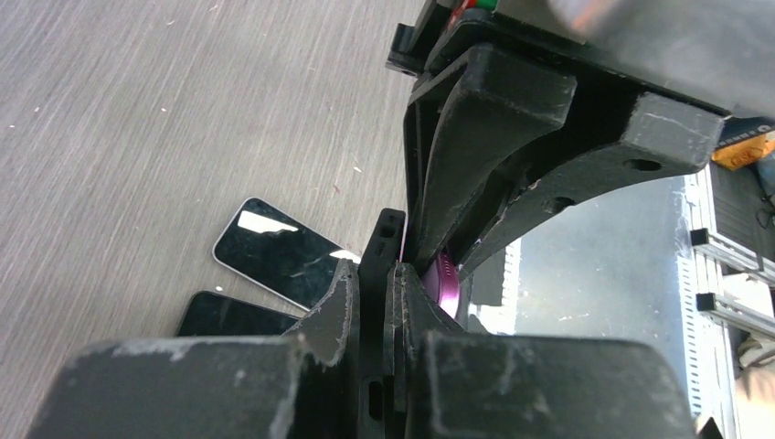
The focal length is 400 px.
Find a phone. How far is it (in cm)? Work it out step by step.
Position in the image: (218, 315)
Edge pixels: (185, 313), (281, 313)
Apparent span = 281 - 185 = 96 px
True span: about 7.8 cm
Depth = focal length * true span / apparent span = 400 * 7.8 / 96 = 32.5 cm
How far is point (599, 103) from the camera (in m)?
0.09
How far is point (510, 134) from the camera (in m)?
0.09
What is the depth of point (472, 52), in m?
0.08
